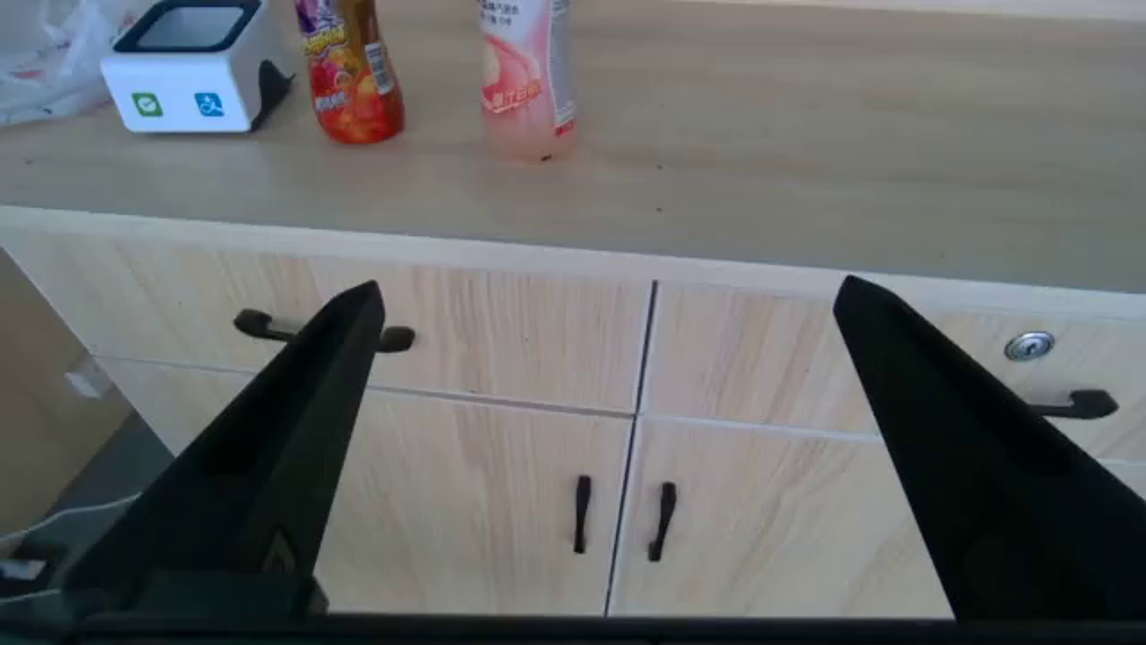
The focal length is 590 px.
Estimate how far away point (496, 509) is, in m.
0.562
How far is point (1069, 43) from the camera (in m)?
0.563
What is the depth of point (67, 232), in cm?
39.1
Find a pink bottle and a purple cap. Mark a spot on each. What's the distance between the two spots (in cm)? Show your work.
Pink bottle: at (525, 76), depth: about 36.6 cm
Purple cap: at (350, 72), depth: about 39.9 cm
Difference across the image: about 12.4 cm
Depth difference = 39.9 - 36.6 = 3.3 cm
Distance = sqrt(difference across the image^2 + depth difference^2) = sqrt(12.4^2 + 3.3^2) = 12.8 cm
